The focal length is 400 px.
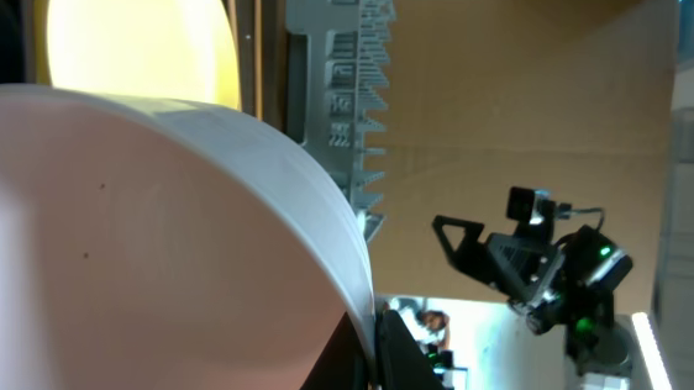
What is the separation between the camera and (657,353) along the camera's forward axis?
326.6cm

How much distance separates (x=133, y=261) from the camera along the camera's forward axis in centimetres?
13.7

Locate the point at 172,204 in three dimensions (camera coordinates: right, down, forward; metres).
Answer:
(-0.055, 0.003, 0.129)

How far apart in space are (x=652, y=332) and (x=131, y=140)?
4.295 m

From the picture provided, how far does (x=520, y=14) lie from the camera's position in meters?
0.969

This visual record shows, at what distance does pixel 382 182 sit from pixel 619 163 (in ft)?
1.949

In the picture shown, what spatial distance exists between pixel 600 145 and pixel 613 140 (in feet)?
0.102

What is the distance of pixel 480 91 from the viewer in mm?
1003

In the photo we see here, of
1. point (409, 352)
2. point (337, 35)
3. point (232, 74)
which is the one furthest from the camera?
point (337, 35)

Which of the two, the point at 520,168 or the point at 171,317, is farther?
the point at 520,168

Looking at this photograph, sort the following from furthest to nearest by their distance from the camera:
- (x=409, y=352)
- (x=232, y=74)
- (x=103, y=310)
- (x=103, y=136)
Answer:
(x=232, y=74)
(x=103, y=310)
(x=103, y=136)
(x=409, y=352)

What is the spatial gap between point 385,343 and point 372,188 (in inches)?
39.54

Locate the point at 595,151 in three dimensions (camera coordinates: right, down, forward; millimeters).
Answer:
(621, -109, 964)

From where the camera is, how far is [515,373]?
3.395 m

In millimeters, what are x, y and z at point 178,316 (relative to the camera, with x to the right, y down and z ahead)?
(-58, 42, 142)

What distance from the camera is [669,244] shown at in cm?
315.4

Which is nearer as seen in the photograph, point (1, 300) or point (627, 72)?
point (1, 300)

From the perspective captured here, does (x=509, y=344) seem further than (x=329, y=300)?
Yes

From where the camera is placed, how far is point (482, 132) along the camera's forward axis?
1011 millimetres

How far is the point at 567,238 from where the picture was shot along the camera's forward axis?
494 mm

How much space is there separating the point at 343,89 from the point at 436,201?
591 millimetres

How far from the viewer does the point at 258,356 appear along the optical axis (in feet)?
0.459
